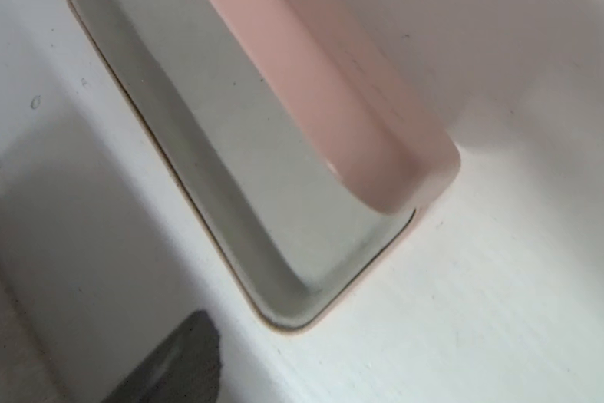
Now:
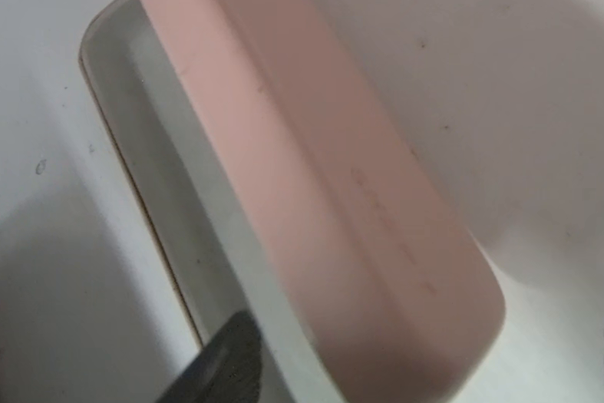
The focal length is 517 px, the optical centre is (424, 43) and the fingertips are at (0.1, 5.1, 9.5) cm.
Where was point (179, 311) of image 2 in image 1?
[186, 207]
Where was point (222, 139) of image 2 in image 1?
[234, 9]
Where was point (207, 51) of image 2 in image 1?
out of view
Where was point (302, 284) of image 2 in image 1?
[318, 124]
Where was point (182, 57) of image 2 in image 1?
out of view
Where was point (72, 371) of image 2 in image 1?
[87, 272]
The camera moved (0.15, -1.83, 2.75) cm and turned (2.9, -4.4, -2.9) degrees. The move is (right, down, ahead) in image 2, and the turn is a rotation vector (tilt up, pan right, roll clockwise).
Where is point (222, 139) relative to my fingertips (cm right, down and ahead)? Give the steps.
Same point in image 1: (234, 9)
Lens distortion: small, but non-square pixels can throw off triangulation
Depth ≈ 8.8 cm
Right of the camera = (x − centre x) × depth / focal length = (222 − 424) × 8.8 / 517 = -3.4 cm
Down from the camera = (y − centre y) × depth / focal length = (139 − 43) × 8.8 / 517 = 1.6 cm
Offset = (right, down, depth) − fingertips = (-3.4, 1.6, 8.8) − (0.1, 5.1, 9.5) = (-3.5, -3.5, -0.7) cm
Between the fingers? no
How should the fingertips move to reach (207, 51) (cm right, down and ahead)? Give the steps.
Same point in image 1: out of view, so can't triangulate
Depth ≈ 9.3 cm
Right of the camera = (x − centre x) × depth / focal length = (207 − 424) × 9.3 / 517 = -3.9 cm
Down from the camera = (y − centre y) × depth / focal length = (51 − 43) × 9.3 / 517 = 0.1 cm
Offset = (right, down, depth) − fingertips = (-3.9, 0.1, 9.3) − (0.1, 5.1, 9.5) = (-4.0, -5.0, -0.2) cm
Between the fingers? no
